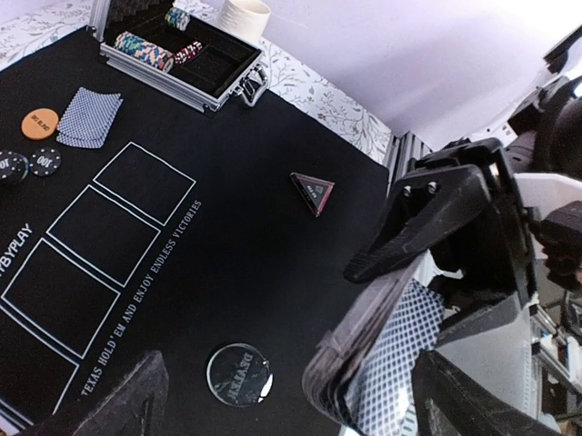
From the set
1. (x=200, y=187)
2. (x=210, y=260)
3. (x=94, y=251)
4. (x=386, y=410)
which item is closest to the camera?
(x=386, y=410)

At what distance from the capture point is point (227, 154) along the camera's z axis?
38.7 cm

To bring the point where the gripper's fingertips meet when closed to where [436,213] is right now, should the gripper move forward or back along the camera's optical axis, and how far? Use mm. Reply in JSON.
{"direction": "forward", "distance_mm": 33}

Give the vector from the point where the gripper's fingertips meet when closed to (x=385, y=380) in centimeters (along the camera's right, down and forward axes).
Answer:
(3.5, 0.9, 0.6)

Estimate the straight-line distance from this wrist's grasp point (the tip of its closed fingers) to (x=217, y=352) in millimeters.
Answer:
192

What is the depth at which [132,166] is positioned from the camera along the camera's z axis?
31.3 centimetres

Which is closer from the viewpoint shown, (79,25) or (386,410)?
(386,410)

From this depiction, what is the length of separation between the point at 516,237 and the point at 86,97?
1.477 feet

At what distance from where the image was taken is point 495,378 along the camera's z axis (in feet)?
1.37

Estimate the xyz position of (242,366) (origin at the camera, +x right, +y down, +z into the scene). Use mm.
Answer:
(-43, 141, 262)

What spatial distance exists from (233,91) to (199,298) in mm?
291

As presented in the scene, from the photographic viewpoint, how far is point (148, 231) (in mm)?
288

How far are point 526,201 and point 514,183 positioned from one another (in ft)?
0.04

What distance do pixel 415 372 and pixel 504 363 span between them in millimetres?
567

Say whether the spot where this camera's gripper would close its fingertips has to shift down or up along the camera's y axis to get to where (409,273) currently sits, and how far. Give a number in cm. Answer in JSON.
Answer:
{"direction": "up", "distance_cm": 2.7}

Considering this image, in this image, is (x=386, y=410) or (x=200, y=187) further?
(x=200, y=187)

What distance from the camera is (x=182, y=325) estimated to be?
25.9 cm

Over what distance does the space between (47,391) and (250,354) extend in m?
0.19

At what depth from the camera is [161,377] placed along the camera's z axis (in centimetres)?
8.7

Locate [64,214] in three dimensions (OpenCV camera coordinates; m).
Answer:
(-0.220, 0.001, 0.250)

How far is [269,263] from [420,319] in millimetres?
225

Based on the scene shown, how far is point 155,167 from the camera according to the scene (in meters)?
0.33

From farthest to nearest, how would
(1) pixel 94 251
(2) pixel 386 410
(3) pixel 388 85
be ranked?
1. (3) pixel 388 85
2. (1) pixel 94 251
3. (2) pixel 386 410

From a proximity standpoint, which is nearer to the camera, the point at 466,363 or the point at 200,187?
the point at 200,187

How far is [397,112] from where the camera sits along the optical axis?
67.5 cm

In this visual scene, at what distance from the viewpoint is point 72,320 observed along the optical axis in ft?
0.69

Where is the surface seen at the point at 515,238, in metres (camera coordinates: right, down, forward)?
(0.118, 0.013, 0.132)
